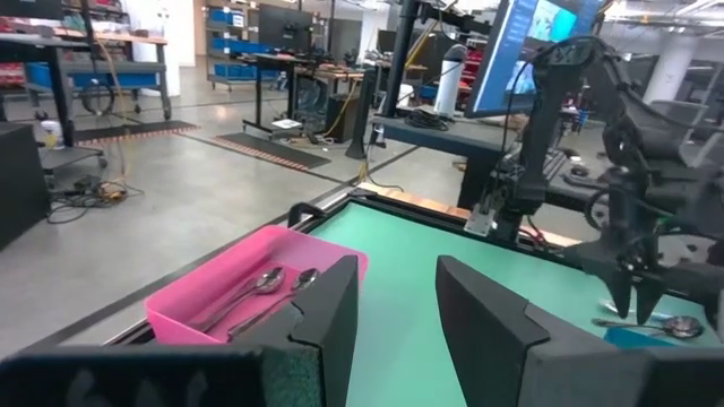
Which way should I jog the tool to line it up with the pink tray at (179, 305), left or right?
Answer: left
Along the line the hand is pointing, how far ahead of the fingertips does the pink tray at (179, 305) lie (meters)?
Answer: 0.290
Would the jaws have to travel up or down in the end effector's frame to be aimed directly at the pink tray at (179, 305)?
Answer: down
